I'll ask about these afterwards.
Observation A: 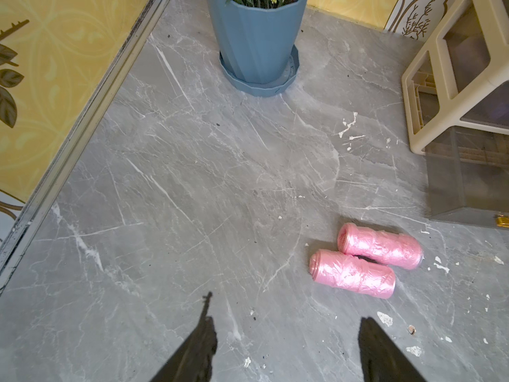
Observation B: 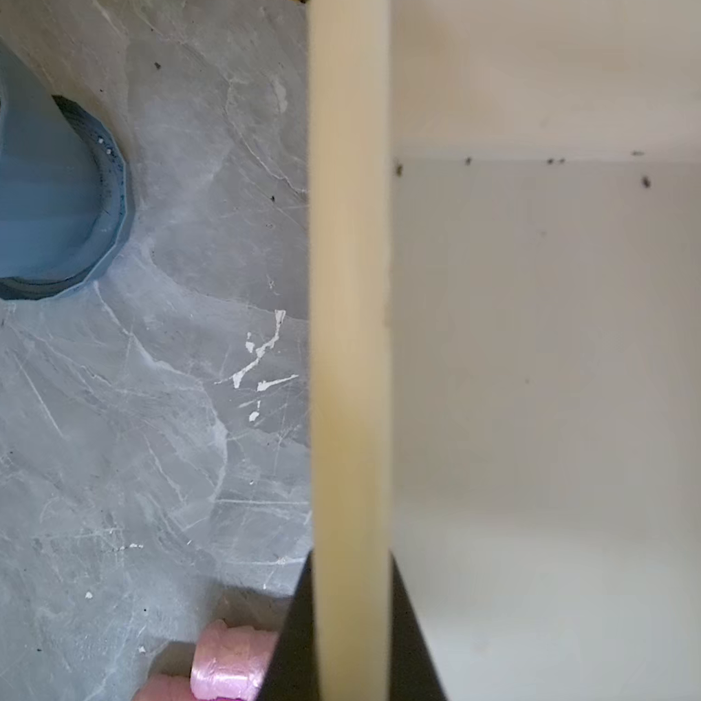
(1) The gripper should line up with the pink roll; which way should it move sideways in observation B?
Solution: left
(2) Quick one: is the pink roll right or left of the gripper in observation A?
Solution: right
